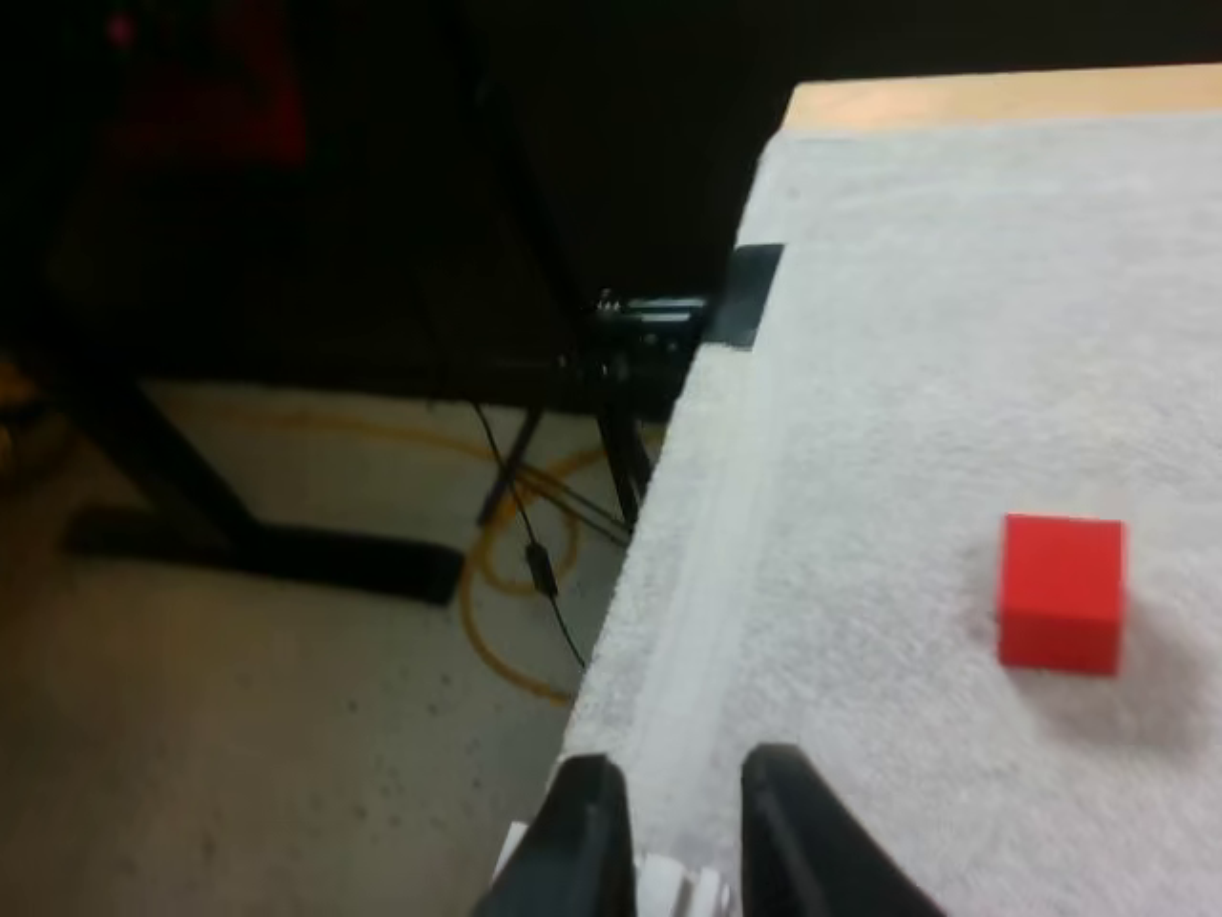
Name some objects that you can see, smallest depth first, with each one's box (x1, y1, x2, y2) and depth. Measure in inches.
red cube: [999, 514, 1125, 674]; 15.0 in
black metal stand: [598, 405, 651, 529]; 44.3 in
black power cable: [470, 401, 586, 671]; 49.5 in
black metal stand: [0, 281, 464, 604]; 57.6 in
black metal stand: [477, 407, 544, 527]; 59.6 in

